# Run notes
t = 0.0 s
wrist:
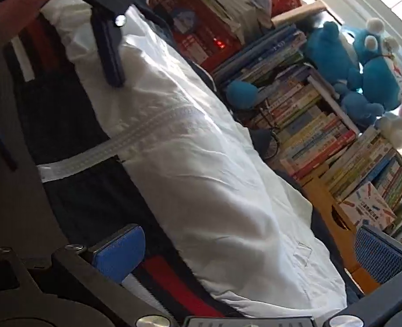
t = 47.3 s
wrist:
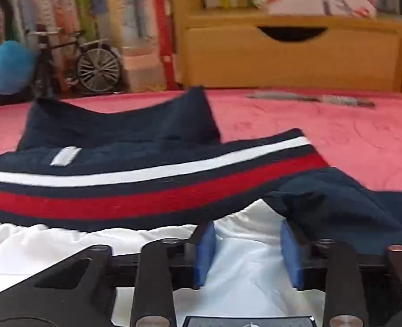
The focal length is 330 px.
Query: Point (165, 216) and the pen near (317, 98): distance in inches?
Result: 9.1
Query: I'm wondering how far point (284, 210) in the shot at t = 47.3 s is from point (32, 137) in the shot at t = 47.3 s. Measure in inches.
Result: 8.5
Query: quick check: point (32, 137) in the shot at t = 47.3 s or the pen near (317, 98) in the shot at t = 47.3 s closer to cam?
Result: point (32, 137) in the shot at t = 47.3 s
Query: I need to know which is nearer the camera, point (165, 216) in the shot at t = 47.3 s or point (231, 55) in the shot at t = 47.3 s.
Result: point (165, 216) in the shot at t = 47.3 s
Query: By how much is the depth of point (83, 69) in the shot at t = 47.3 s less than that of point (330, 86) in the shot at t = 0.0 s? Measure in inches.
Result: 14.6
